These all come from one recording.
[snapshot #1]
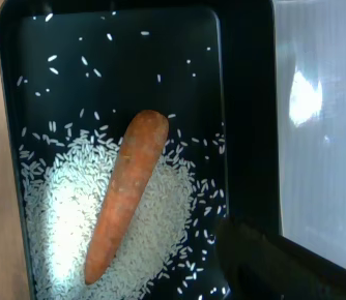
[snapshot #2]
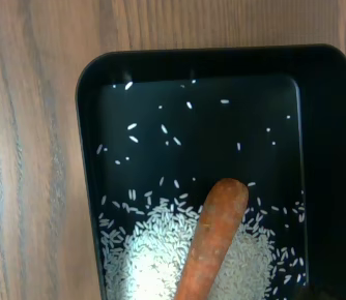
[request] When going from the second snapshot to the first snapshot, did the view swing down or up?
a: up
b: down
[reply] b
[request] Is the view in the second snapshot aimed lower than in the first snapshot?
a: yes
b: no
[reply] b
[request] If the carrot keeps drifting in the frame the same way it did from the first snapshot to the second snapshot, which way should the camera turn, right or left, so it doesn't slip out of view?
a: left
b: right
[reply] b
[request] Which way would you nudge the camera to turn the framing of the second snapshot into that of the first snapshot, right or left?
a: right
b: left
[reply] a
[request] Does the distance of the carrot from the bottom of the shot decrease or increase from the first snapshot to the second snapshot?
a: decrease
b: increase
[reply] a
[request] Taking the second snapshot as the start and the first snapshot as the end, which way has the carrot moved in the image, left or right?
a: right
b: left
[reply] b
